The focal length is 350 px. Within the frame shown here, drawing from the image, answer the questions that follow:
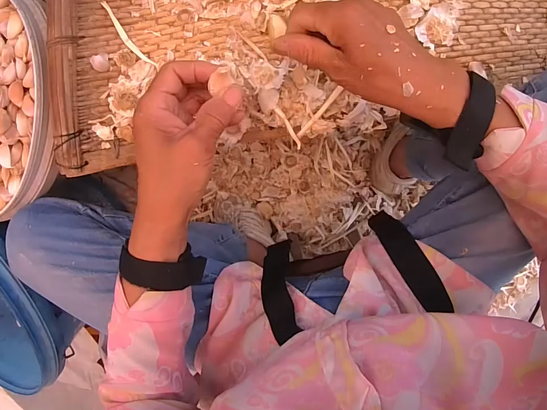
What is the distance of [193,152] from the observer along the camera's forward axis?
0.732 ft

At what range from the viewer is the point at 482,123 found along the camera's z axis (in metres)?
0.203

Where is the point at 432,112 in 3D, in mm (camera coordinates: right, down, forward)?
(106, -60, 210)

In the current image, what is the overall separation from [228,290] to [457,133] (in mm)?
283

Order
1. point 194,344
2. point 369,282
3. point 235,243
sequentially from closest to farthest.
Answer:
point 369,282
point 194,344
point 235,243

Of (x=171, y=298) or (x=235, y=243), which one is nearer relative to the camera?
(x=171, y=298)

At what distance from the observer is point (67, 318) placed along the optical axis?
1.485 feet

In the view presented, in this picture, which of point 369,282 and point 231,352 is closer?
point 369,282

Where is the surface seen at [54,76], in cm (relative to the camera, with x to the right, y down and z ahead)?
(-21.4, -12.0, 27.4)

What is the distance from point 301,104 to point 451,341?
0.808 ft

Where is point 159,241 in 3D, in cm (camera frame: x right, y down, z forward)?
(-8.0, 2.7, 23.7)

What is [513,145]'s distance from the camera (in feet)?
0.654

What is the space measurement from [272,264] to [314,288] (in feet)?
0.247

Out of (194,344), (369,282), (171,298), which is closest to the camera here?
(171,298)

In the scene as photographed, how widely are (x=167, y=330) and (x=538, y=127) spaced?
32.8 centimetres

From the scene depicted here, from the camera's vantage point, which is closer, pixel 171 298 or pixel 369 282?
pixel 171 298

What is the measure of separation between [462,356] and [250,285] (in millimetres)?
244

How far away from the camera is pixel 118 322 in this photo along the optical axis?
0.250m

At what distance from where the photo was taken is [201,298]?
38.0 centimetres

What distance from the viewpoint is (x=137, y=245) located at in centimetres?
23.8

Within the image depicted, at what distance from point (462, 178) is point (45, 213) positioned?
18.49 inches

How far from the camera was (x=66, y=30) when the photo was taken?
0.263 m

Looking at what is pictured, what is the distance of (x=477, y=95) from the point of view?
0.655 ft
